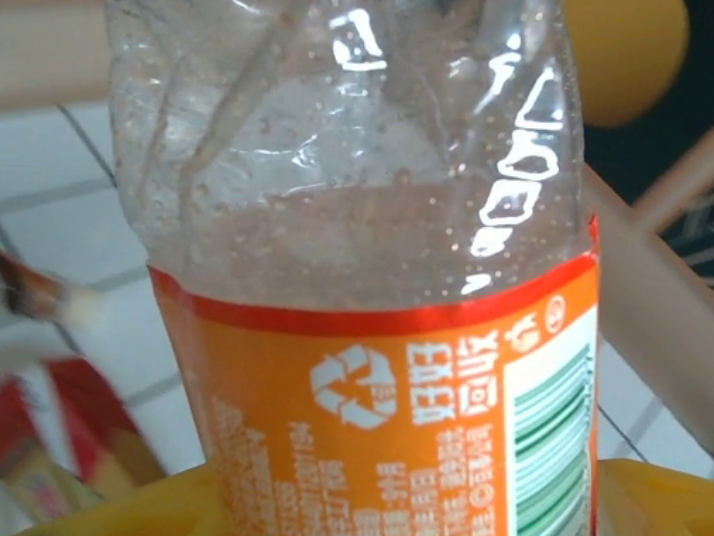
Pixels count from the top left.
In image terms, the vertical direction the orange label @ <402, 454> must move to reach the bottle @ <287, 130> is up.
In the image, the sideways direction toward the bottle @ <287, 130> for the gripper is left.
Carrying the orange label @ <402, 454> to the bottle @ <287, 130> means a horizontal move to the left in the frame.
